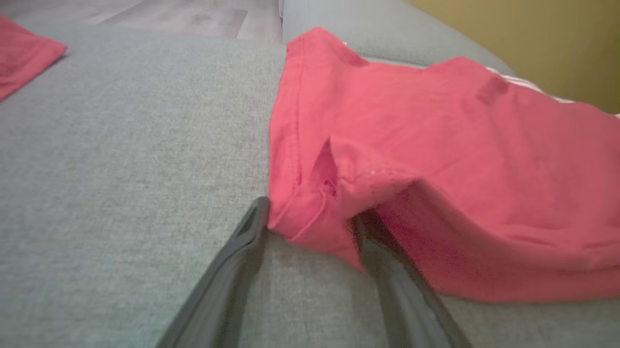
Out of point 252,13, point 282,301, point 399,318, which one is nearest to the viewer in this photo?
point 399,318

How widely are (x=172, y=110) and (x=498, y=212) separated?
0.192m

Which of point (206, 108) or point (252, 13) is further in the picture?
point (252, 13)

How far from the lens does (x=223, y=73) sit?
185 mm

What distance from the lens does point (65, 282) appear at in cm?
7.5

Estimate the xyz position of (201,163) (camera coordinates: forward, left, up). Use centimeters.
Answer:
(11.6, 5.4, 1.1)

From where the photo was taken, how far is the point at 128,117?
13.1 cm

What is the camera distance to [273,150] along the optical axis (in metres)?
0.124

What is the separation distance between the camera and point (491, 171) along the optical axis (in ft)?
0.466

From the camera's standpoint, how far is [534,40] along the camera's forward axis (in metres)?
0.576

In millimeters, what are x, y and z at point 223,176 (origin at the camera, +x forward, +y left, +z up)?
(113, 41, 4)

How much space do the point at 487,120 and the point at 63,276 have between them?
0.259 meters

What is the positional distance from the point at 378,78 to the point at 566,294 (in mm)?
196

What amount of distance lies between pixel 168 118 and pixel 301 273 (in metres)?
0.116

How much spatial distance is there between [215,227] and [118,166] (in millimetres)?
58

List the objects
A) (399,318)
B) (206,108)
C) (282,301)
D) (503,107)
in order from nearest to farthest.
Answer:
1. (399,318)
2. (282,301)
3. (206,108)
4. (503,107)

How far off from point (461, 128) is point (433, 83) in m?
0.078

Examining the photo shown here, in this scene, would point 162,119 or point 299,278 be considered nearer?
point 299,278

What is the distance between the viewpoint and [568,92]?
0.523 meters

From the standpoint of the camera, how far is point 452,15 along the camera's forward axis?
34.15 inches

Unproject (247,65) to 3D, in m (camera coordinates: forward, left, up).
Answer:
(0.202, 0.054, 0.103)

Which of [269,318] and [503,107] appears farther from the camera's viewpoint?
[503,107]

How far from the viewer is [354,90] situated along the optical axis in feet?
0.640
